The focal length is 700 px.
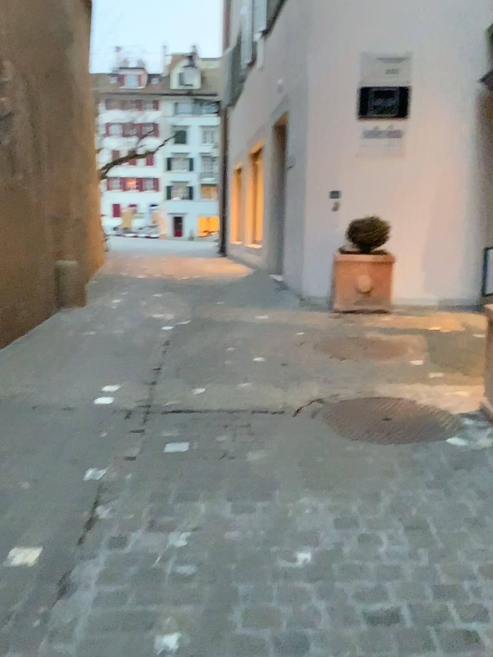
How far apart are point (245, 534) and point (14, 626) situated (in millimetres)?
802

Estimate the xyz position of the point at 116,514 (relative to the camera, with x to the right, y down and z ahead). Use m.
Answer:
(-0.47, 0.67, 2.50)

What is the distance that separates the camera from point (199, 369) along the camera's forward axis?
170 inches

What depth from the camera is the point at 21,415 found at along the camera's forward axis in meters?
3.39

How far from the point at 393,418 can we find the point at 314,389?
589mm

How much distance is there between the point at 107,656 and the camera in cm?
176

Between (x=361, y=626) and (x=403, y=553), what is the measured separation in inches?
16.2

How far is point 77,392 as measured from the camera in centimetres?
381

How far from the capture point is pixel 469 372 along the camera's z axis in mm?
4340

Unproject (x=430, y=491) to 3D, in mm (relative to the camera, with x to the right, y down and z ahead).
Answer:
(699, 621, 2676)

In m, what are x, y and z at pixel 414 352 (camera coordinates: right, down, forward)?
(1.14, 0.17, 4.80)

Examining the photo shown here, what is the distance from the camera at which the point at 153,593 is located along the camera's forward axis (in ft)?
6.63

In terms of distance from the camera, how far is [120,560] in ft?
7.21

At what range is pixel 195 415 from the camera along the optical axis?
351cm

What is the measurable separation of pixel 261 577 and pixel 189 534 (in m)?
0.36

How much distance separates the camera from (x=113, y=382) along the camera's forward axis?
404 cm
